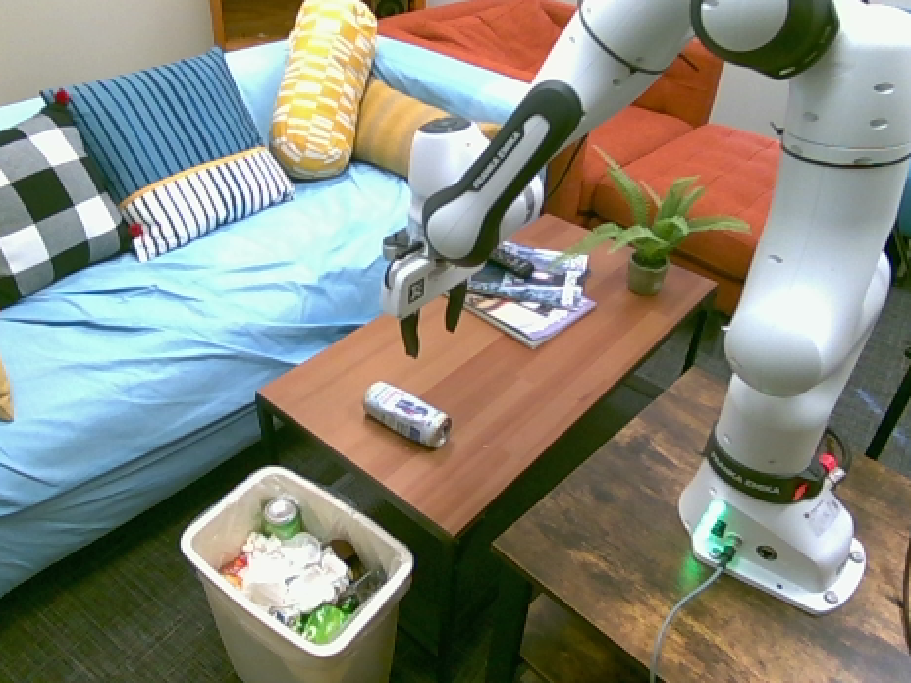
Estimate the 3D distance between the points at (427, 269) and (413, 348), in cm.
14.2
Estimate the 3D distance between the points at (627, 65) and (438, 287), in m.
0.429
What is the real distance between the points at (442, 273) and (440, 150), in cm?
19.6
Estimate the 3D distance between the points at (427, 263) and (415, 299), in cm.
5.2
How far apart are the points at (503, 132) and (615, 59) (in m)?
0.132
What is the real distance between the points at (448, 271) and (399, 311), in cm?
10.2
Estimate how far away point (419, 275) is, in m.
1.045
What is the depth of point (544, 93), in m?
0.786
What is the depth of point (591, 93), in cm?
78.1
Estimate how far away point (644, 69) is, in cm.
77.4
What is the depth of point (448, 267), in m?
1.097
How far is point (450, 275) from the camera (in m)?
1.105
